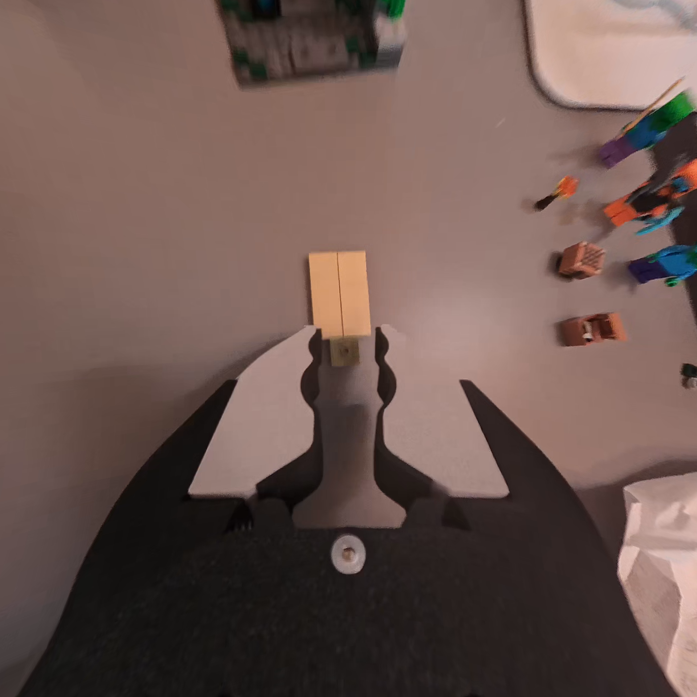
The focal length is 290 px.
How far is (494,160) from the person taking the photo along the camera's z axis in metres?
0.188

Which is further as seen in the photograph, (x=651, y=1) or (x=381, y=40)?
(x=651, y=1)

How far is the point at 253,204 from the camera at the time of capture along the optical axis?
169 mm

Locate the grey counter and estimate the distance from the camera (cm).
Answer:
(151, 226), 16.1 cm

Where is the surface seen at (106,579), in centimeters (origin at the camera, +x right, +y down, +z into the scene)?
(-4.1, 3.9, 5.0)

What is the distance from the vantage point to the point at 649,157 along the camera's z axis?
0.203m

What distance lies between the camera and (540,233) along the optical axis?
19.0cm

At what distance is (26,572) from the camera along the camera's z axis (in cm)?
14.4

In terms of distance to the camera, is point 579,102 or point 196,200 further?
point 579,102

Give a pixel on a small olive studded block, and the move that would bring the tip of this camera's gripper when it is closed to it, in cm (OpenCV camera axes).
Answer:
(344, 351), offset (-0.2, 1.0, 1.9)

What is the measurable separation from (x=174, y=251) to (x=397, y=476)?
0.542 ft

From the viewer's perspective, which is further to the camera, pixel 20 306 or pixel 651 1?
pixel 651 1

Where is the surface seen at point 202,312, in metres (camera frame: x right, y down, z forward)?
(-0.081, -0.020, 0.162)

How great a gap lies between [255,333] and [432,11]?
23.5 centimetres

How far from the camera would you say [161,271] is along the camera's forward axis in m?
0.161

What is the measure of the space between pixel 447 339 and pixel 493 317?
0.110 feet

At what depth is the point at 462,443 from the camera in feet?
0.240

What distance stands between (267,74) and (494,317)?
0.643 ft

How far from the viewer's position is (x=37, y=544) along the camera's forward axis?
0.145 m
